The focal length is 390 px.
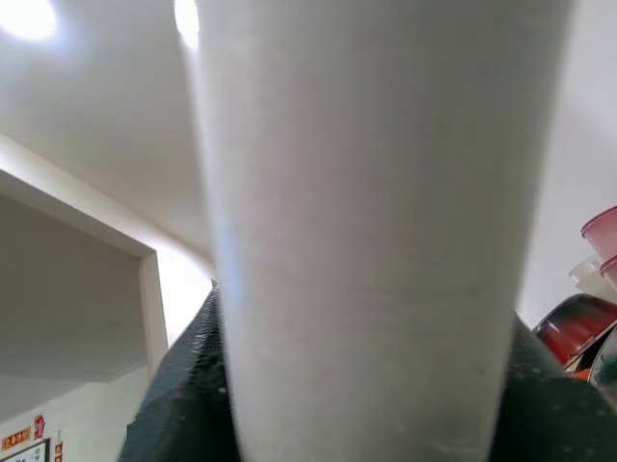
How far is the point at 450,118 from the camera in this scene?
50 mm

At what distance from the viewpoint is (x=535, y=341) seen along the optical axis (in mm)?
73

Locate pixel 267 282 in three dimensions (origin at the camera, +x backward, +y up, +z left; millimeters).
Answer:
(-60, -8, 6)

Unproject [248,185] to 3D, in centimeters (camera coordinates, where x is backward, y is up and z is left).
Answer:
(-5.9, 0.6, 0.9)

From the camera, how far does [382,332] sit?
5.8 cm

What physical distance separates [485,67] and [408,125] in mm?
12

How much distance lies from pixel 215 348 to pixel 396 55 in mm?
52

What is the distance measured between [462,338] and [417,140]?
0.032m

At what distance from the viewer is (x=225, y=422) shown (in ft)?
0.202

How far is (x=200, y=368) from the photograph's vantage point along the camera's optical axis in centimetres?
6.3

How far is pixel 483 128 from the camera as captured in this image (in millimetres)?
52

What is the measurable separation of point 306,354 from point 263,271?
0.046 ft

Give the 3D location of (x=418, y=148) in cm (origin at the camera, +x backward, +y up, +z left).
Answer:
(-5.1, 1.0, -1.4)

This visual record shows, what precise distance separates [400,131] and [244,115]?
22mm

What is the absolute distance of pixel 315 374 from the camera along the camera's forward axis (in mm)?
60

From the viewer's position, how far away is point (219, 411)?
6.1 cm

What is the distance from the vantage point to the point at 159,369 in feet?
0.215
